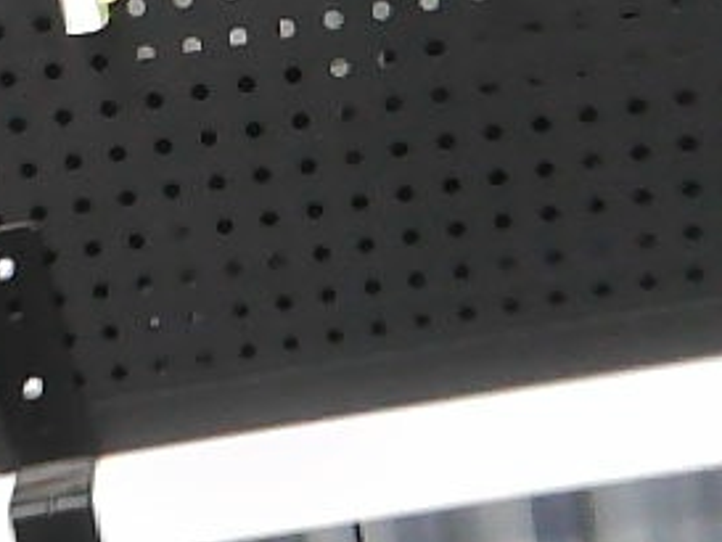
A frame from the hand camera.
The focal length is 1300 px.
| the spot at (271, 487) depth estimate (inches) | 18 |
| Distance (the spot at (265, 300), the spot at (498, 426)) (inches) | 4 |
| the spot at (67, 294) camera distance (inches) | 18 |
| camera depth of the spot at (453, 326) (inches) | 19 |
| the spot at (265, 300) camera depth (inches) | 18 |
| the spot at (543, 342) distance from viewpoint (inches) | 19 |
| measured distance the spot at (543, 342) to the spot at (440, 67) (inches) | 4 |
